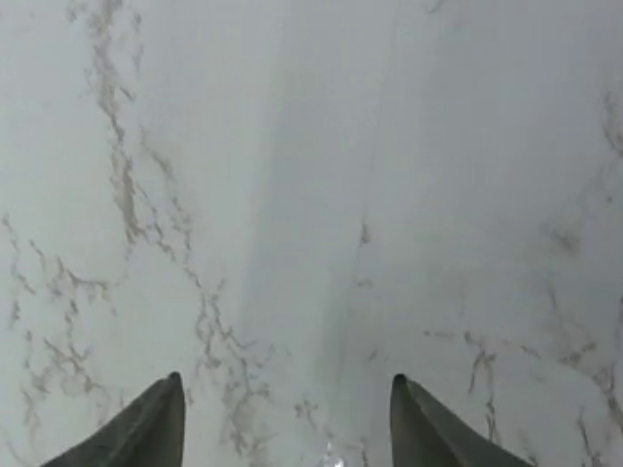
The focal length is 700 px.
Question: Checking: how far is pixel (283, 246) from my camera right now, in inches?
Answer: It's 7.8 in away.

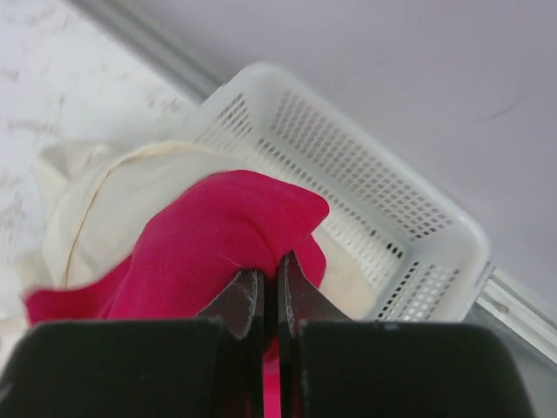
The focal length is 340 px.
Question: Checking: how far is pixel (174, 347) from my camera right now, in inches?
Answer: It's 1.3 in away.

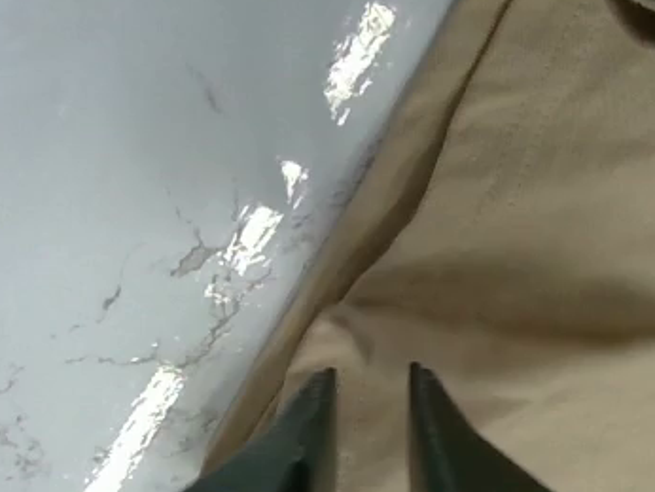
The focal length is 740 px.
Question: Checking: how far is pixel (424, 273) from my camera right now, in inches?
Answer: It's 7.3 in away.

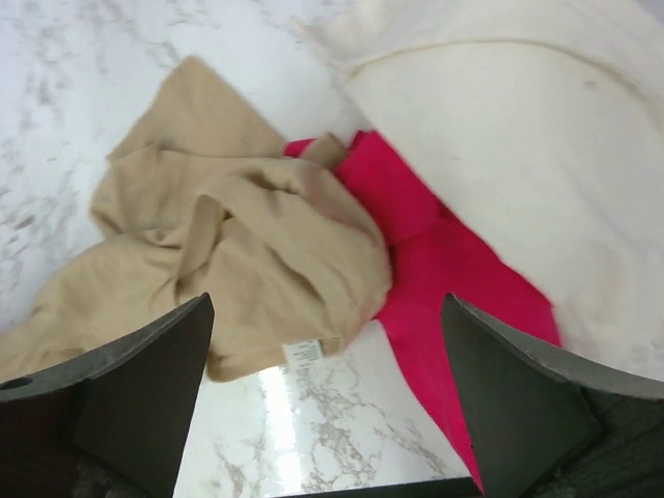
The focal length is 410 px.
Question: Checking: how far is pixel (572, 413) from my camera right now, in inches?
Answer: It's 2.7 in away.

